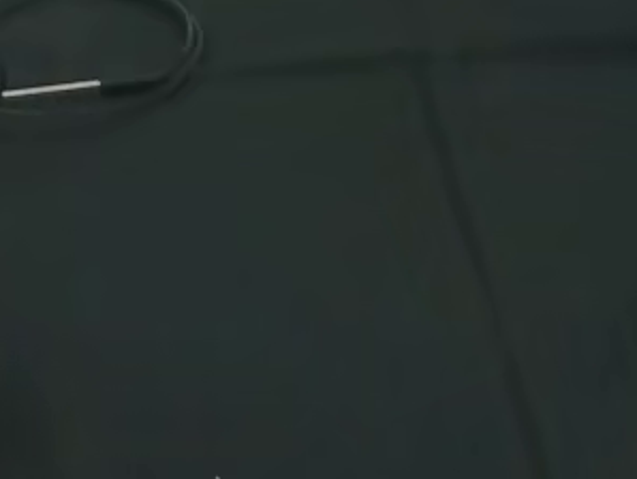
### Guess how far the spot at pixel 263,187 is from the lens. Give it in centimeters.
70.1

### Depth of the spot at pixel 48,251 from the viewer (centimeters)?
66.3

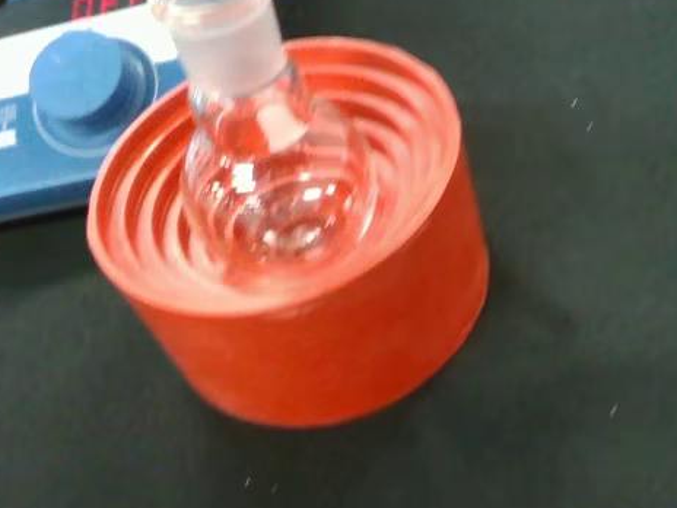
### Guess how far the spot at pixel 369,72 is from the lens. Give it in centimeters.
23.6

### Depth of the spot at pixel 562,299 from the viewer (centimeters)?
22.9

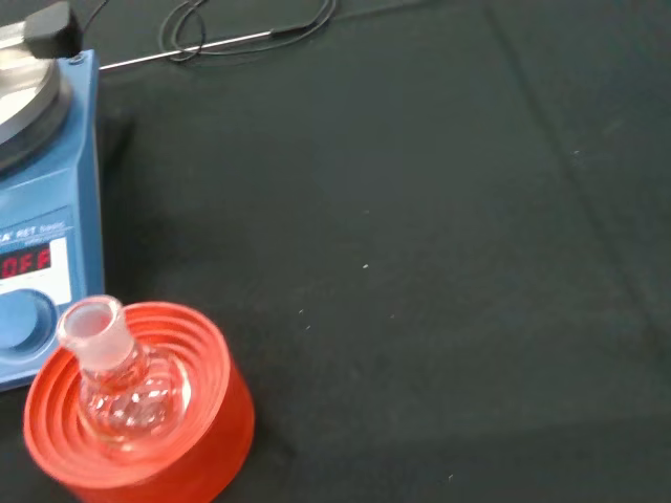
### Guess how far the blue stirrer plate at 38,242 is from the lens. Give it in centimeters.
36.1

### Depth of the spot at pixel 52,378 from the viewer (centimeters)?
30.3

